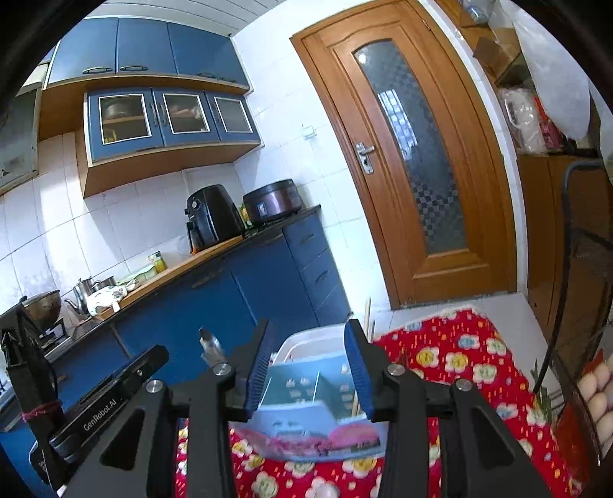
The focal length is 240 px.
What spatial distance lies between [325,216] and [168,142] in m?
1.00

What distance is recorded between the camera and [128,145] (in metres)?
0.66

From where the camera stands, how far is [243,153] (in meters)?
1.47

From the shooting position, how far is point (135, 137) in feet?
2.26

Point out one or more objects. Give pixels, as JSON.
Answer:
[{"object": "chopsticks", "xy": [366, 321]}]

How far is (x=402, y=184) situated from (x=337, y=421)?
48.56 inches

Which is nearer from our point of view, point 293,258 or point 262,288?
point 262,288

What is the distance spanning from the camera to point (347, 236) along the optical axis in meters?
1.43

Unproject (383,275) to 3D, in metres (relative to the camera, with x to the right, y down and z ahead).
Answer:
(0.475, 0.058, 1.411)

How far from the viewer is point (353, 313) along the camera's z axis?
1.63m

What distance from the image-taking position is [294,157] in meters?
1.36

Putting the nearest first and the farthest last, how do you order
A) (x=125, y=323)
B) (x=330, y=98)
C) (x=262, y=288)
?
1. (x=125, y=323)
2. (x=262, y=288)
3. (x=330, y=98)

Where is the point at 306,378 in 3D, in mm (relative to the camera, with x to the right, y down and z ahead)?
(-1, 128, 246)

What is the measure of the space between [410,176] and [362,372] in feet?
4.17

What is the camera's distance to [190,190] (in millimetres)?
1247

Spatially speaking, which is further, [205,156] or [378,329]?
[378,329]

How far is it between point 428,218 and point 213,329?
1.17 m

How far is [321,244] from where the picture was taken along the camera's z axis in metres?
1.42
